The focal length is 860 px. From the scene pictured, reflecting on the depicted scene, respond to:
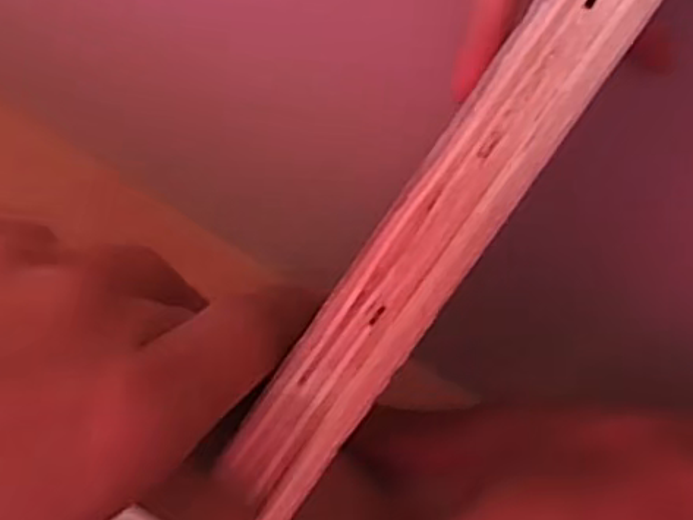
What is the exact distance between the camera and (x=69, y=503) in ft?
0.550

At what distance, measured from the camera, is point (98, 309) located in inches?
6.99

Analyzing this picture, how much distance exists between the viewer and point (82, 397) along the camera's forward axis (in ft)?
0.554

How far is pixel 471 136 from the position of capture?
19.5 centimetres

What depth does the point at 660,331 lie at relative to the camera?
54.0 centimetres

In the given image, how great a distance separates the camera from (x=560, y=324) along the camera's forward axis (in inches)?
22.90

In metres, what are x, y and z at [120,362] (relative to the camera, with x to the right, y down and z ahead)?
(-0.042, 0.019, 0.174)

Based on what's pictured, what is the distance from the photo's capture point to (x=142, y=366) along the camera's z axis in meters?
0.178

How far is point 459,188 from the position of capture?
19.7cm

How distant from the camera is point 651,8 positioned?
0.160 m

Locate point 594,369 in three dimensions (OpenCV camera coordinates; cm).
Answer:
(16.4, 7.1, 55.5)

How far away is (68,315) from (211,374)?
34mm

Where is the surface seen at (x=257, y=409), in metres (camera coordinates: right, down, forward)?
(-0.021, 0.036, 0.219)

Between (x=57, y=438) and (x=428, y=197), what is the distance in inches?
3.57

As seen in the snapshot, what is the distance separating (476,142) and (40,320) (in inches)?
3.83
